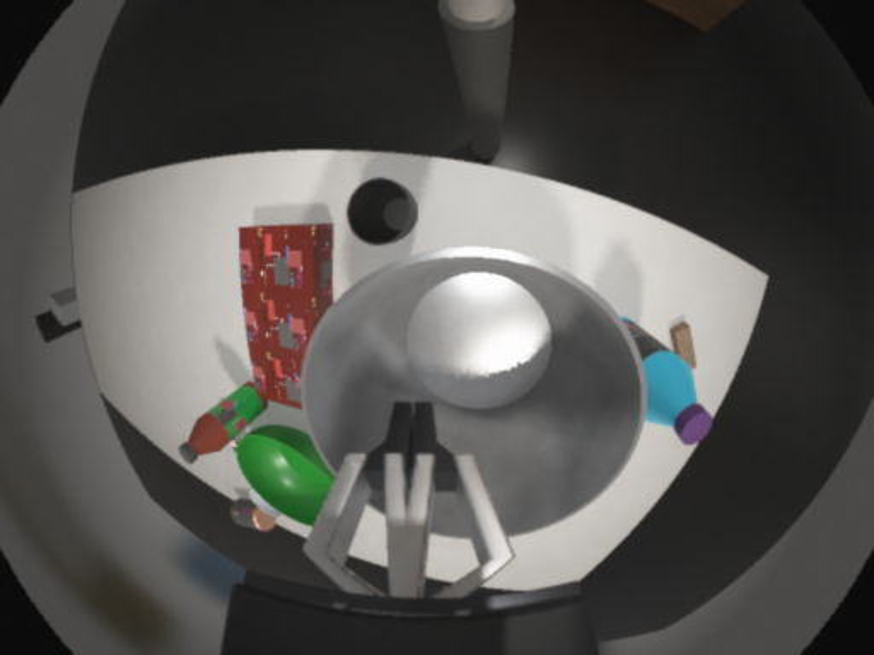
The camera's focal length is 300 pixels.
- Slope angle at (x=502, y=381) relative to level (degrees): 0
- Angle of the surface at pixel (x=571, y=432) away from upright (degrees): 10
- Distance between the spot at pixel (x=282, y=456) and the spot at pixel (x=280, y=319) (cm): 31.2
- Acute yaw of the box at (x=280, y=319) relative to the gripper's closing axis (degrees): 85
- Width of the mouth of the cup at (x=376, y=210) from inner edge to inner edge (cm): 6.0
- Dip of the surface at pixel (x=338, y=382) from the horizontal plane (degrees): 84
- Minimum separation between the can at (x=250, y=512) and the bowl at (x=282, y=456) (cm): 15.2
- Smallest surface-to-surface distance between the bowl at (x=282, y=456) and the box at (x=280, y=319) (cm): 4.5
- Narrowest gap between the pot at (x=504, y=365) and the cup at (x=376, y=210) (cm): 3.3
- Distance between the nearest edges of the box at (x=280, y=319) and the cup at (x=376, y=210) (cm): 5.2
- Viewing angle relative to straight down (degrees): 21
